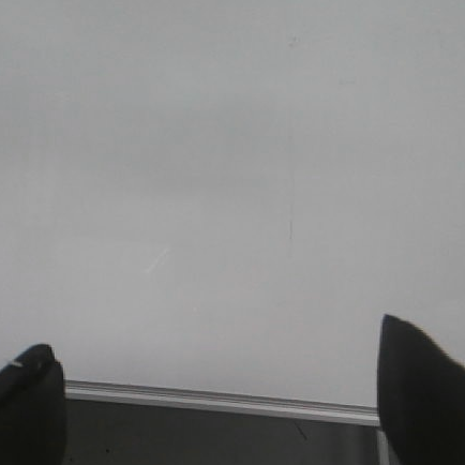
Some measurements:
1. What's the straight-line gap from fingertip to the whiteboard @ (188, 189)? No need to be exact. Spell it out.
Twenty-three centimetres
